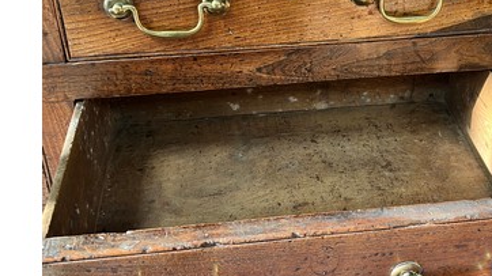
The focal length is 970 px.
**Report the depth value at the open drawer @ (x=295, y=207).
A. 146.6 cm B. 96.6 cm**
B. 96.6 cm

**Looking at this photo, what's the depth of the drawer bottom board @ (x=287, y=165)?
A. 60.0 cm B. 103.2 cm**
B. 103.2 cm

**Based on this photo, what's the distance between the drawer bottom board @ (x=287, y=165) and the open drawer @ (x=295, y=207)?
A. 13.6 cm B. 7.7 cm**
B. 7.7 cm

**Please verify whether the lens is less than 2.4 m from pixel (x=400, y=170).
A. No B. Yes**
B. Yes

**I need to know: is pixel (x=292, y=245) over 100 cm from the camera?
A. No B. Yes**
A. No

